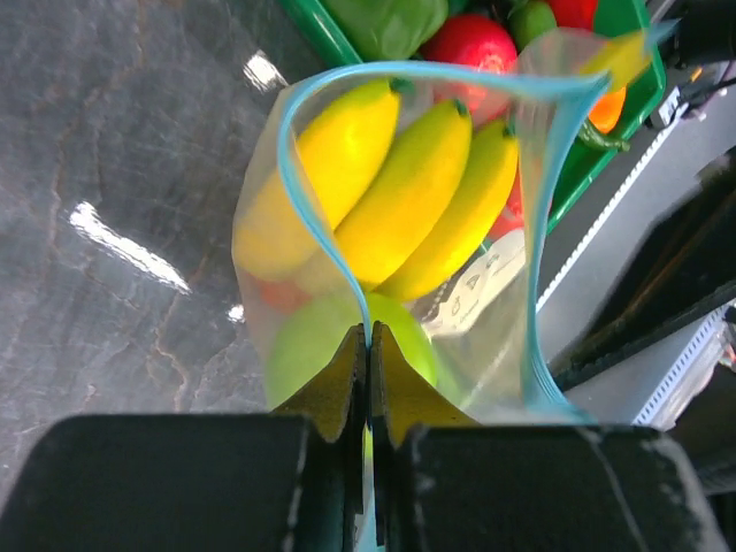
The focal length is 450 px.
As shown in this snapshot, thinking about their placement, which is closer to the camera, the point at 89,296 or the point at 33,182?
the point at 33,182

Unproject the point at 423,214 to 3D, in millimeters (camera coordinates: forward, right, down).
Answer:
(212, 23, -30)

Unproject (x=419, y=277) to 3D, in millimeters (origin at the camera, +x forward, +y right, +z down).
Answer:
(232, 23, 0)

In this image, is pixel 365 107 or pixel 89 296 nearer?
pixel 365 107

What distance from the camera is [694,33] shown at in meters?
0.458

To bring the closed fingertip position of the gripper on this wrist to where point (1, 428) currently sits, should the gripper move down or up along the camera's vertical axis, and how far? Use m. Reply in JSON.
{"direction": "down", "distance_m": 0.083}

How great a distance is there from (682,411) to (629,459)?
92.2 centimetres

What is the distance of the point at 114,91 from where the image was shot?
0.276 m

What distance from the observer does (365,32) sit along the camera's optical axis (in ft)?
0.896

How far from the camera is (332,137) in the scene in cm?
19.6

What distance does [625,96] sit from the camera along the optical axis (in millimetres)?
423

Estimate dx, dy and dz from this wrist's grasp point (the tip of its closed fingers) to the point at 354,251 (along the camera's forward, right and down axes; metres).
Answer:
(0.069, -0.008, -0.031)

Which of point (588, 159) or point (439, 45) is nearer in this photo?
point (439, 45)

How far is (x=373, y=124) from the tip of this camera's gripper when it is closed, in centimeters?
9.6

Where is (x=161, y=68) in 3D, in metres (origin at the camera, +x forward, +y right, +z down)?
(0.284, -0.135, -0.133)

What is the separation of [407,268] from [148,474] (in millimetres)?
204

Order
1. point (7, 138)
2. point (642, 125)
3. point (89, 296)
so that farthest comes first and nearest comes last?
point (642, 125) > point (89, 296) > point (7, 138)

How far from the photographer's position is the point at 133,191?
0.973ft

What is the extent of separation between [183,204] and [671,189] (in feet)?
1.885

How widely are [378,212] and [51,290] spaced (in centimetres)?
23.1

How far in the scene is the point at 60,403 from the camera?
31.3 centimetres

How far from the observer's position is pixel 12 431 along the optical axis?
0.305 m

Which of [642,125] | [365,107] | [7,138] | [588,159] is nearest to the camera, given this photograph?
[365,107]

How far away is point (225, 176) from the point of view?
1.052 ft

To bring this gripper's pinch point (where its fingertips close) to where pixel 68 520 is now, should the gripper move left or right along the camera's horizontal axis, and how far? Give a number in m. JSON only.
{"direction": "left", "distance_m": 0.018}

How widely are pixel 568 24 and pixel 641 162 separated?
0.249 m

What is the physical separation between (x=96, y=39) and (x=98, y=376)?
222 millimetres
